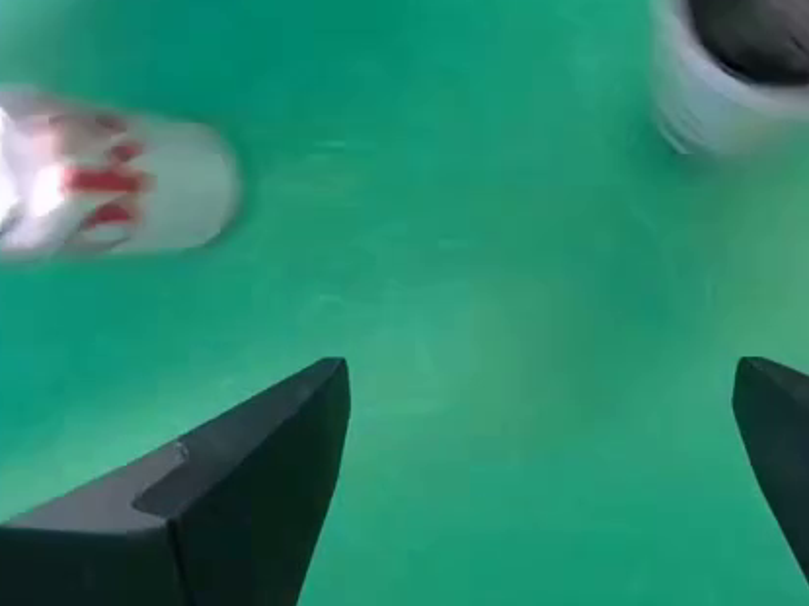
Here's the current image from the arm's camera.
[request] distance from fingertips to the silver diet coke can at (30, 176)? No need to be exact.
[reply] approx 22 centimetres
